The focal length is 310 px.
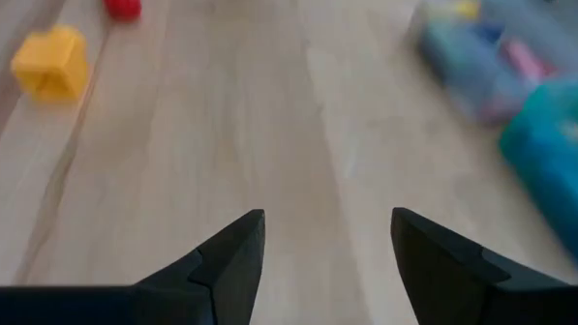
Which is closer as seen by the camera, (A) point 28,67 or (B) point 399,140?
(A) point 28,67

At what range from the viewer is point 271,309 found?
7.20 inches

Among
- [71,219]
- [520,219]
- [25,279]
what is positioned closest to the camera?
[25,279]

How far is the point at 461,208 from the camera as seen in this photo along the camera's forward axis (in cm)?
25.2

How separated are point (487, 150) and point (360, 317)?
0.214 metres

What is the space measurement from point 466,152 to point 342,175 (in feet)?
0.439

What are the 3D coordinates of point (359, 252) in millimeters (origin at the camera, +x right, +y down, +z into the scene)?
(49, 62, 213)

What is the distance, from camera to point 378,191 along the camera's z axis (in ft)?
0.811

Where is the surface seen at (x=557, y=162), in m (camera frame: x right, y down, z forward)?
(0.219, 0.000, 0.248)

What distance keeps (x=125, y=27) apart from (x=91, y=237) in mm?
212

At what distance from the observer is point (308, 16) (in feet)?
1.239

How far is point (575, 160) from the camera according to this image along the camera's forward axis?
0.234m

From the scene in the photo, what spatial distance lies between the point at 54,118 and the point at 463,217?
1.049 ft

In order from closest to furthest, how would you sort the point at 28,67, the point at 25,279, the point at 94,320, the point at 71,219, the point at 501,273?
1. the point at 94,320
2. the point at 501,273
3. the point at 25,279
4. the point at 71,219
5. the point at 28,67

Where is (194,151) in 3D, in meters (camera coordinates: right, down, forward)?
(-0.071, -0.008, 0.237)

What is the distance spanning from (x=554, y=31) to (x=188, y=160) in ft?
1.336

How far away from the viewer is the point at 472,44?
29.9cm

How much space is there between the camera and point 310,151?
258mm

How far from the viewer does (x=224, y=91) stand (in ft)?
0.916

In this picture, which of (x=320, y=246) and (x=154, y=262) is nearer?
(x=154, y=262)

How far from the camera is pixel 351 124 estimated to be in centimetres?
28.5

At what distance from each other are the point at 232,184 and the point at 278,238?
0.051 metres

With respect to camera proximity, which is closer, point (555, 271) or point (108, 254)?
point (108, 254)
